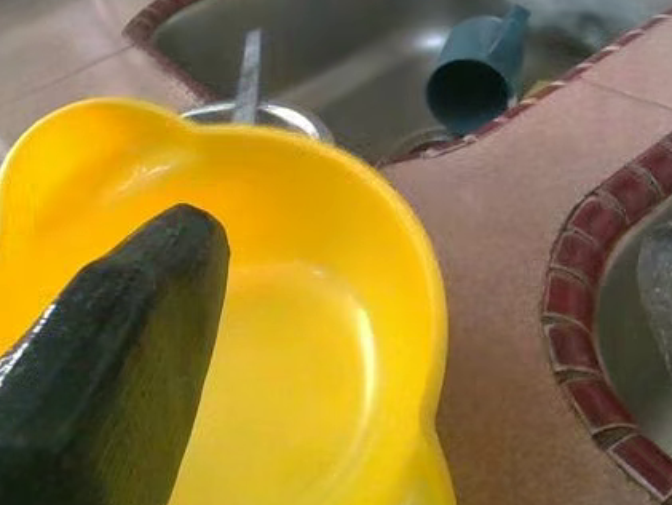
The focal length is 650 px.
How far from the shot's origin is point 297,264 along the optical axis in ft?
0.618

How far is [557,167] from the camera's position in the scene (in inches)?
9.81

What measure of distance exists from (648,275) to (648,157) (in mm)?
166

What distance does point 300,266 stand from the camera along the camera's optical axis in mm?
188

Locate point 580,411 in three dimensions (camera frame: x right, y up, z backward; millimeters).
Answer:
(69, -45, -178)

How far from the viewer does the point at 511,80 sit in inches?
20.28

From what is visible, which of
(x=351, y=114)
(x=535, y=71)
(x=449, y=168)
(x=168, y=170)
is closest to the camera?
(x=168, y=170)

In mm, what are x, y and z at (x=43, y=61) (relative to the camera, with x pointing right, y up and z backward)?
(-240, 159, -543)

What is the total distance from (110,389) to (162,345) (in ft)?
0.037

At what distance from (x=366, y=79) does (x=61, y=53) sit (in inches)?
11.69

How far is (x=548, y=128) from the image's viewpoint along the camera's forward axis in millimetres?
270

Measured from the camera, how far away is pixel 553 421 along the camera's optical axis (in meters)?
0.177

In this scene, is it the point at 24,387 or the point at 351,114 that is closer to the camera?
the point at 24,387

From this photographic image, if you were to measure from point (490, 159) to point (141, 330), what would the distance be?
22.0cm

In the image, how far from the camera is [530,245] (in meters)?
0.222

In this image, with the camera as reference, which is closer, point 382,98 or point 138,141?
point 138,141

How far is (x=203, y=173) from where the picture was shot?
0.184 meters

